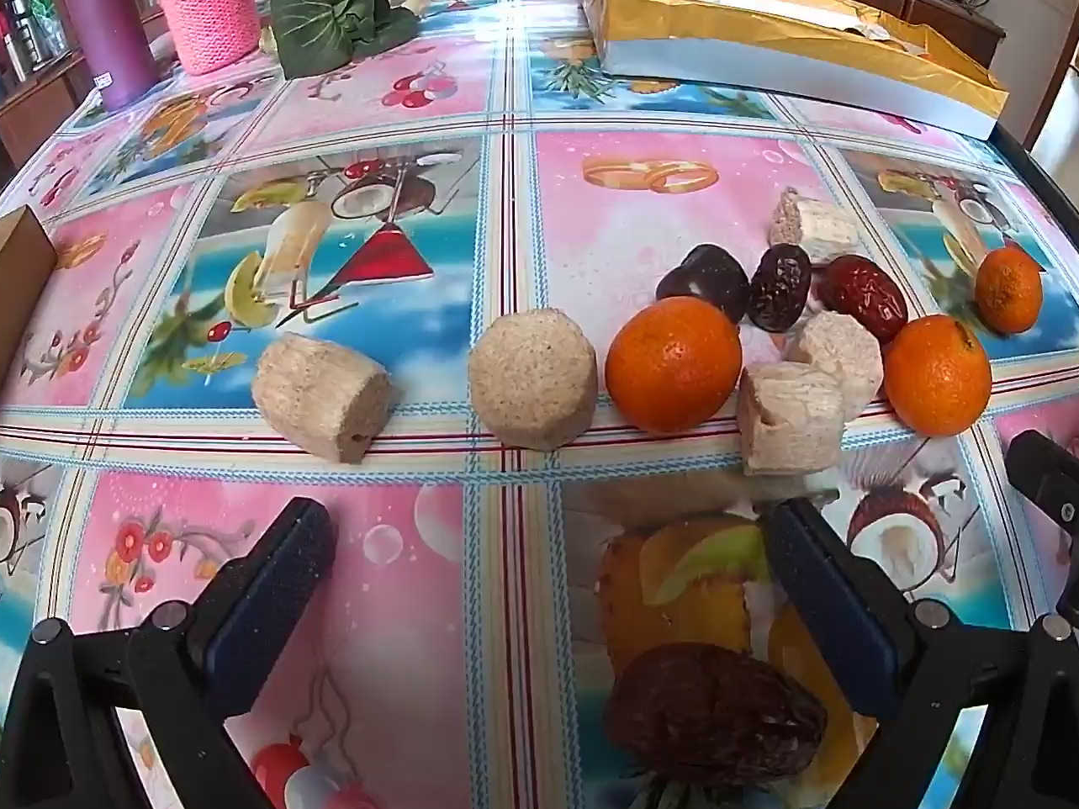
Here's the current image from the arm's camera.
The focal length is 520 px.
Question: Is the width of the orange located at [672, 363] above 7 cm?
Answer: no

Question: Please compare the orange located at [672, 363] and the cardboard box located at [668, 18] and say which is nearer to the camera.
Answer: orange

Question: Using depth, how far is the cardboard box located at [668, 18] from the orange located at [672, 363]? Use cm. Round it. Leave out the unit.
Answer: 20

